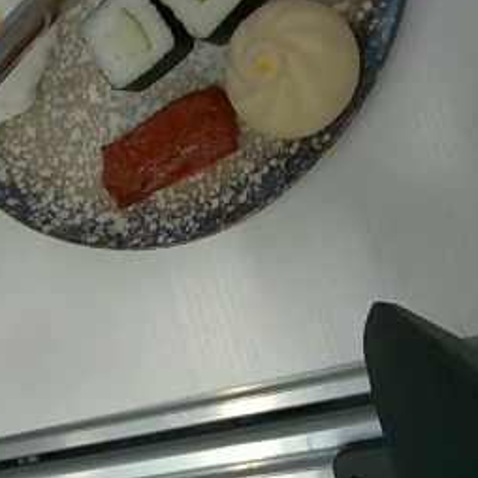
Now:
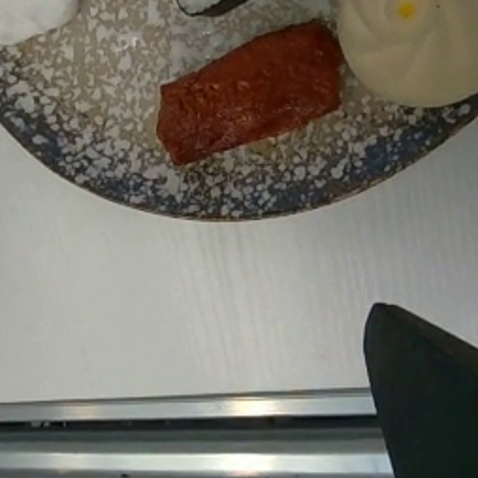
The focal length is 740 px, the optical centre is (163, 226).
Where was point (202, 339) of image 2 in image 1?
[158, 354]
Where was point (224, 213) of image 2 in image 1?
[160, 241]
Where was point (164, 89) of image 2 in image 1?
[104, 149]
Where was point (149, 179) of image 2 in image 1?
[101, 223]
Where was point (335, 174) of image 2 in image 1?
[241, 199]
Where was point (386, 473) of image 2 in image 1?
[321, 449]
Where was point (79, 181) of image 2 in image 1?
[46, 230]
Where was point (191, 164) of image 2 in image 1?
[132, 207]
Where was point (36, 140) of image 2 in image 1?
[10, 202]
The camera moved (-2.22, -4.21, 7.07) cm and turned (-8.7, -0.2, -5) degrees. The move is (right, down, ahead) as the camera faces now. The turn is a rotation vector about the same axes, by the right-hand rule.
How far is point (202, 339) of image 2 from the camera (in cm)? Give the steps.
In image 1: (158, 354)
Lens distortion: small
Corrected for the turn = (158, 354) rotated by (8.7, 0.2, 5) degrees = (155, 240)
Disparity in y = 240 - 339 = -99 px
Pixels from centre = 240 - 226 = 14 px
Depth = (focal length × move down - pixels from centre × move ahead) / disparity = (740 × (-4.21) - 14 × 7.07) / (-99) = (-3115.4 - 98.98) / (-99) = -3214.38 / (-99) = 32.5 cm
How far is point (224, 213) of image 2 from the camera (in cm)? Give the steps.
In image 1: (160, 241)
Lens distortion: small
Corrected for the turn = (160, 241) rotated by (8.7, 0.2, 5) degrees = (166, 128)
Disparity in y = 128 - 213 = -85 px
Pixels from centre = 128 - 226 = -98 px
Depth = (focal length × move down - pixels from centre × move ahead) / disparity = (740 × (-4.21) - (-98) × 7.07) / (-85) = (-3115.4 - (-692.86)) / (-85) = -2422.54 / (-85) = 28.5 cm
